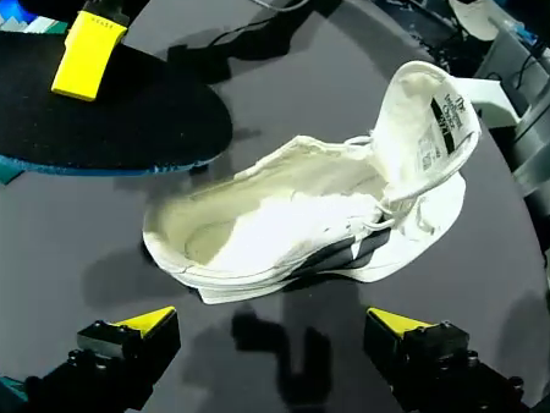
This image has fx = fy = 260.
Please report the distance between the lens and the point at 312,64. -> 35.0 cm, roughly.
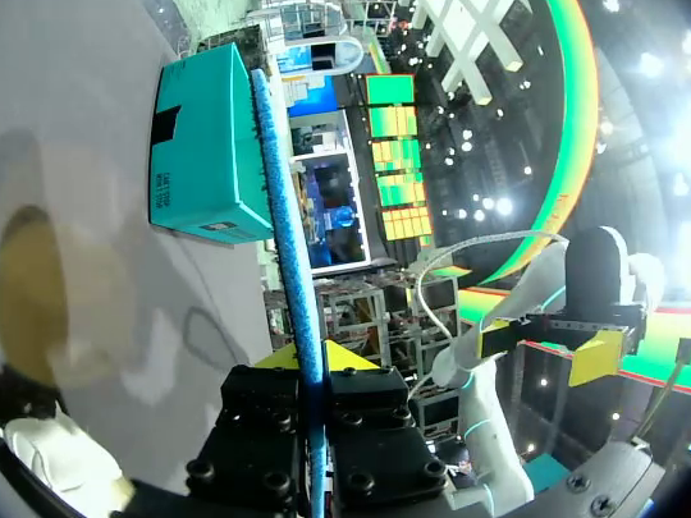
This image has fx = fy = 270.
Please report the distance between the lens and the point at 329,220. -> 666.9 cm, roughly.
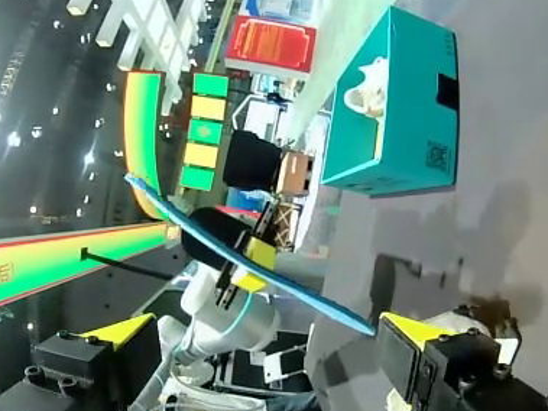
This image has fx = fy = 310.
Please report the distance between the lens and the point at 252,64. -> 719.7 cm, roughly.
